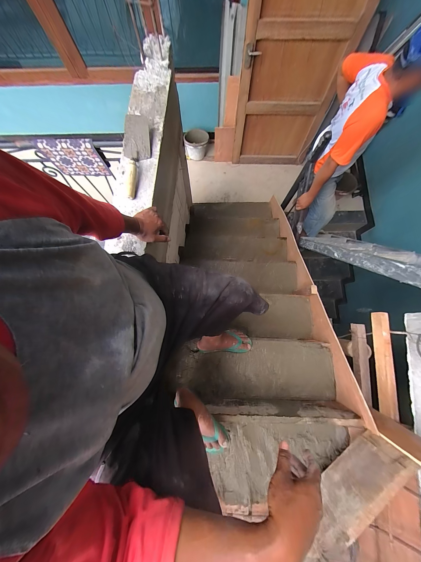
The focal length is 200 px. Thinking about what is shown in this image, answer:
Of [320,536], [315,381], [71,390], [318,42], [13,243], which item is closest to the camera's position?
[13,243]

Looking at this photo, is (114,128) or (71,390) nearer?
(71,390)

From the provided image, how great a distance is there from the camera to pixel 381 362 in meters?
0.874

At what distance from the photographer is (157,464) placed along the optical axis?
0.369 meters

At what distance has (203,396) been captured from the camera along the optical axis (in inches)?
36.05

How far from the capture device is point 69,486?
0.224m

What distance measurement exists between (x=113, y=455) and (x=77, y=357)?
0.266m

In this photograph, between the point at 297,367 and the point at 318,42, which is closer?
the point at 297,367

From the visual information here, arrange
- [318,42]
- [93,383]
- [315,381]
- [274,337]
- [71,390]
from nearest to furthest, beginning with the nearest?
[71,390]
[93,383]
[315,381]
[274,337]
[318,42]

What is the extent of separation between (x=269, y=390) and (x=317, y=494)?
0.649 meters

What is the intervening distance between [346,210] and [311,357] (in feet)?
6.758

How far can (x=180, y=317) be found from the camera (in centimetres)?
51.5

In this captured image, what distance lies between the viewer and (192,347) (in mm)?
1013

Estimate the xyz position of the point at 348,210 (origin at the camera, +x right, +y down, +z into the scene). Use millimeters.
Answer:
(1576, -803, 2296)

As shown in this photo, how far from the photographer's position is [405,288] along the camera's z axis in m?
2.104

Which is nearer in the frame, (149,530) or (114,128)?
(149,530)

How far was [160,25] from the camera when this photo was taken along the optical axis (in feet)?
2.431

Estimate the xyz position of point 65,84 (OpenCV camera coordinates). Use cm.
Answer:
(-127.8, -172.6, 177.6)

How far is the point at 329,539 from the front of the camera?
1.891 ft

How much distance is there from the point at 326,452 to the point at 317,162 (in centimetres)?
163.7

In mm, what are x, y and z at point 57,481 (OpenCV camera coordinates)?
(-165, 216, 217)

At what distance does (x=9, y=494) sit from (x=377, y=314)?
1178 mm

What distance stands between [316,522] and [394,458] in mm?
569
